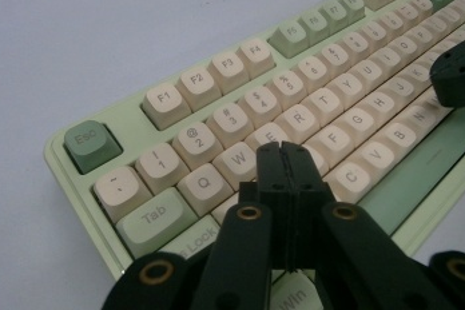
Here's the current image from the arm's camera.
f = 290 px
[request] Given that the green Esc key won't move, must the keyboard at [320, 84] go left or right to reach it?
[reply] Left
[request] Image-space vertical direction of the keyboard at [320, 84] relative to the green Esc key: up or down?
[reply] Up
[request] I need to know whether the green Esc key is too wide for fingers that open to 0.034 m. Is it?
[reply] No
